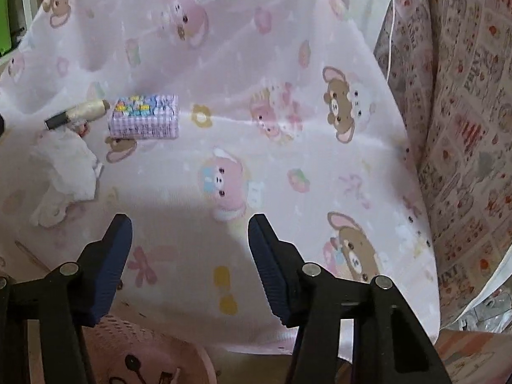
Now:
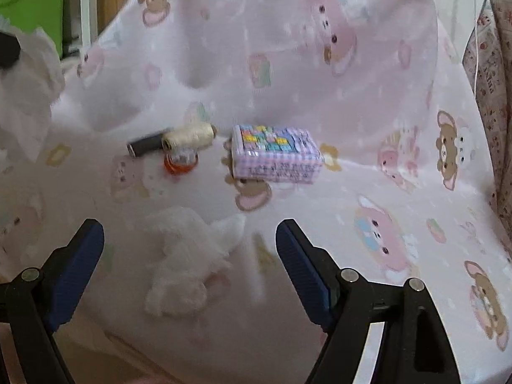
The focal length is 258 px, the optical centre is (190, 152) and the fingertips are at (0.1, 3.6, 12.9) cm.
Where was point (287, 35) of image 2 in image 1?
[149, 21]
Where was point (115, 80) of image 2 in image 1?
[35, 74]
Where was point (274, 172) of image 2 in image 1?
[138, 131]
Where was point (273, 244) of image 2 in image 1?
[122, 184]
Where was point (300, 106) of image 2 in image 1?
[168, 77]
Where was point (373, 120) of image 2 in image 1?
[238, 81]
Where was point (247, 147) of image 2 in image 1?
[115, 115]
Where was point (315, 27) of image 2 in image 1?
[169, 12]
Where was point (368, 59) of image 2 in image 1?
[223, 30]
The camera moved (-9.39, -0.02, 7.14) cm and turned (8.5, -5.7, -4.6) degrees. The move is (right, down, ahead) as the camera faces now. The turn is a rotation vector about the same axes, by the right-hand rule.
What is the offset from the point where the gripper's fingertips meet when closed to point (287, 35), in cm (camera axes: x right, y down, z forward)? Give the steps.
Same point in image 1: (149, 21)
Lens distortion: too large to triangulate
Depth by eye ≈ 20.1 cm
Right of the camera ≈ 8.6 cm
Down from the camera ≈ -10.4 cm
From the fingertips = (right, down, depth) - fingertips = (8.6, -10.4, 20.1) - (0.1, 3.6, 12.9) = (8.5, -14.0, 7.2) cm
Between the fingers? no
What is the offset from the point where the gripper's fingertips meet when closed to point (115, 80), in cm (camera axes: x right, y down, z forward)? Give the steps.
Same point in image 1: (35, 74)
Lens distortion: too large to triangulate
Depth by eye ≈ 24.9 cm
Right of the camera ≈ -7.6 cm
Down from the camera ≈ -7.4 cm
From the fingertips = (right, down, depth) - fingertips = (-7.6, -7.4, 24.9) - (0.1, 3.6, 12.9) = (-7.7, -11.0, 12.0) cm
Between the fingers? no
